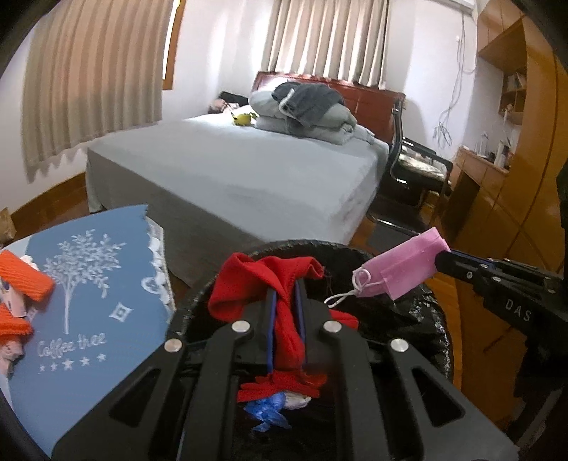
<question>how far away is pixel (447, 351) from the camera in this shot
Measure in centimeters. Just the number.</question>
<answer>18.7</answer>
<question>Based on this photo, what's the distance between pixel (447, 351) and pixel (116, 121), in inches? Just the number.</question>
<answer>96.9</answer>
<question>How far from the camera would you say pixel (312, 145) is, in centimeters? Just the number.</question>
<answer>119.1</answer>
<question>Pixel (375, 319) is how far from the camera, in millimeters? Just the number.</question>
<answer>312</answer>
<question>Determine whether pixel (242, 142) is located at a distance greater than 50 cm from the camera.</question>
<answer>yes</answer>
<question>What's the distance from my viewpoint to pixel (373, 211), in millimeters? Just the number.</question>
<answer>1609</answer>
